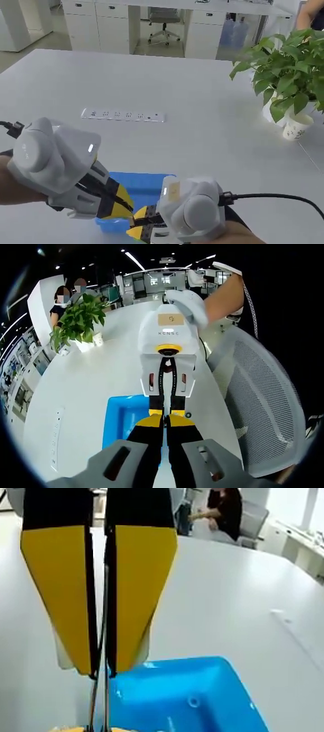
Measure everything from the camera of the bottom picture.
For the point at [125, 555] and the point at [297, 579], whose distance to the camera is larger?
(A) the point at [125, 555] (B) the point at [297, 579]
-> B
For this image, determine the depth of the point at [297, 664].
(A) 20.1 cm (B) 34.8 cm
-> B
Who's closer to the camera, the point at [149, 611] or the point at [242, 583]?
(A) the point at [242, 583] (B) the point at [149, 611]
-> B
